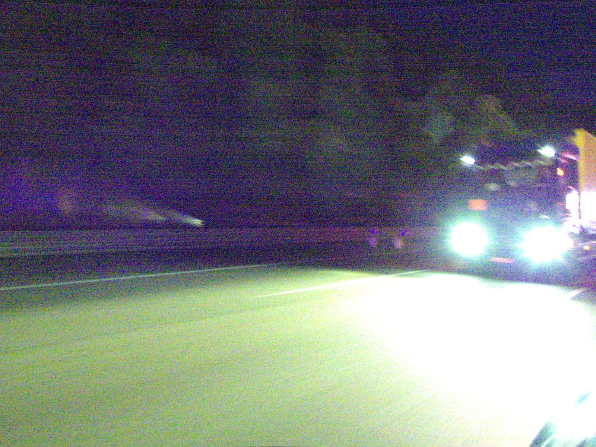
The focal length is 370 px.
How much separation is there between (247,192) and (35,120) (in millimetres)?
10551

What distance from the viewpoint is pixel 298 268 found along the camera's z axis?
1100 centimetres

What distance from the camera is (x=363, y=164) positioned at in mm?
25448

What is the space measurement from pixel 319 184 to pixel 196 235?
11.8 meters

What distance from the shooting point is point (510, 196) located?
1022 centimetres

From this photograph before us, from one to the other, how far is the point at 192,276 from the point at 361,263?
18.7 feet

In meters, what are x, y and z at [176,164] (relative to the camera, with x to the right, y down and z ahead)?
(-5.92, -2.73, 17.59)

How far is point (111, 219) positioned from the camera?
15.4 m

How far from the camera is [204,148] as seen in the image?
18.8 meters

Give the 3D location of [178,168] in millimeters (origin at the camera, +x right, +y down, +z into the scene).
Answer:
(-5855, -2579, 17701)

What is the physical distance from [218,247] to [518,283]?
10.7m

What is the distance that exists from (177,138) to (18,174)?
6448mm

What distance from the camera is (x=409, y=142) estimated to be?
33.6 meters

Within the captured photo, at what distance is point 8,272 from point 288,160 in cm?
1588

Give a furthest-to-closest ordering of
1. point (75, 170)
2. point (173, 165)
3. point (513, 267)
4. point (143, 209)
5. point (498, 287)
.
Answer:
point (173, 165) > point (143, 209) > point (75, 170) > point (513, 267) > point (498, 287)

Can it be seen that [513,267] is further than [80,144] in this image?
No

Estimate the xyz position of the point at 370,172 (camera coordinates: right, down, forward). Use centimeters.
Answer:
(565, -385, 2945)

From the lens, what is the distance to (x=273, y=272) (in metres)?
10.1

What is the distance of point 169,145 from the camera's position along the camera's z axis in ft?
56.8

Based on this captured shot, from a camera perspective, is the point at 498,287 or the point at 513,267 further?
the point at 513,267

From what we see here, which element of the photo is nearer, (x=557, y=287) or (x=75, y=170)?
(x=557, y=287)

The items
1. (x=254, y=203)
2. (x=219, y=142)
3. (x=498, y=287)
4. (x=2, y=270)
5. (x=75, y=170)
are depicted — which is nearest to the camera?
(x=498, y=287)

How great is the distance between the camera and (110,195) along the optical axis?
15.8 m
